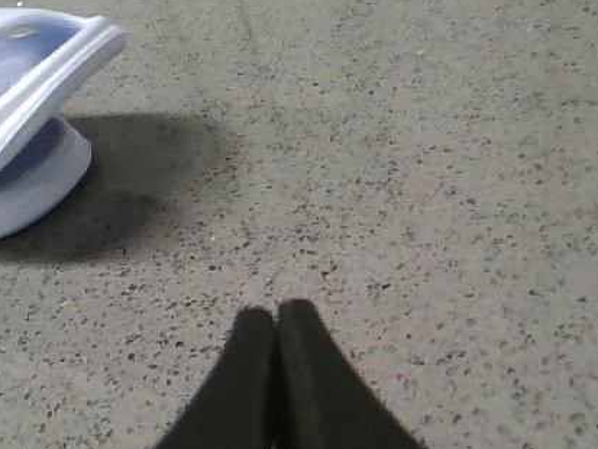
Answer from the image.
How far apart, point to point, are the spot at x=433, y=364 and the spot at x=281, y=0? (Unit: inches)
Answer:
about 10.9 in
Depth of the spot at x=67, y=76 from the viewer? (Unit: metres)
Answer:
about 0.235 m
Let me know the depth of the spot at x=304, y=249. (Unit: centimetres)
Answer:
about 26.2 cm
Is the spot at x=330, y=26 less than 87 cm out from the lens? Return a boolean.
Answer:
true
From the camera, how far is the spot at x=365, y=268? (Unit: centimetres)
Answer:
about 24.8 cm
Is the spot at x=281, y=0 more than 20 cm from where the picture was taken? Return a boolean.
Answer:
true
